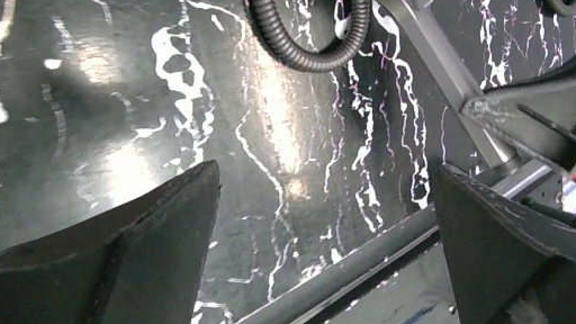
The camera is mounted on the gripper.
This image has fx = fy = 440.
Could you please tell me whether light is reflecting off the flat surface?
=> Yes, in bright glare patches
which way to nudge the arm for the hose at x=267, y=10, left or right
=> The hose at x=267, y=10? left.
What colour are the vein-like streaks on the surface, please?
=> White
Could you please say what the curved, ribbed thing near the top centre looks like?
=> A ribbed hose or coiled cord
